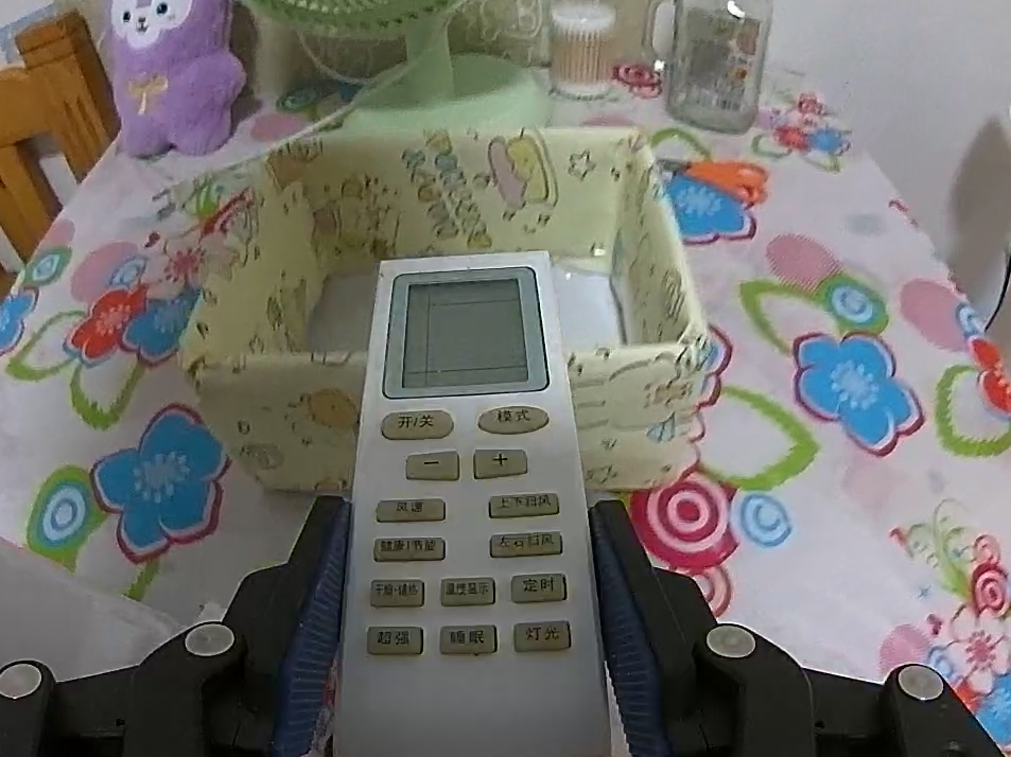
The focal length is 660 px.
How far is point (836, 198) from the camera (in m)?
0.418
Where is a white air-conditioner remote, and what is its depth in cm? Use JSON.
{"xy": [472, 661], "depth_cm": 9.6}
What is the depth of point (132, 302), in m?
0.405
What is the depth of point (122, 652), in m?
0.103
